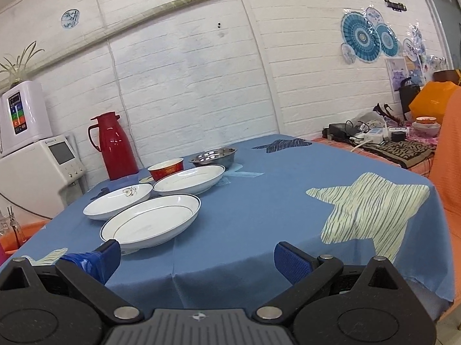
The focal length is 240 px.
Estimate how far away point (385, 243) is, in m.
0.262
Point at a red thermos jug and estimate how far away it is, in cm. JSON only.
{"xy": [115, 149], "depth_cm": 100.1}
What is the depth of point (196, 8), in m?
0.953
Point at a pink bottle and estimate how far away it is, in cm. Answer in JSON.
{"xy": [0, 256], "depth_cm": 60.4}
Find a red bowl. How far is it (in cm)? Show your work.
Location: (171, 166)
Opposite edges: (150, 174), (183, 161)
Size in the image = √((183 - 150)² + (174 - 161)²) = 35 px
Physical size ≈ 9.8 cm
Depth = focal length · physical size / size in the image = 240 · 9.8 / 35 = 67.2 cm
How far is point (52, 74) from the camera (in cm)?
98.8
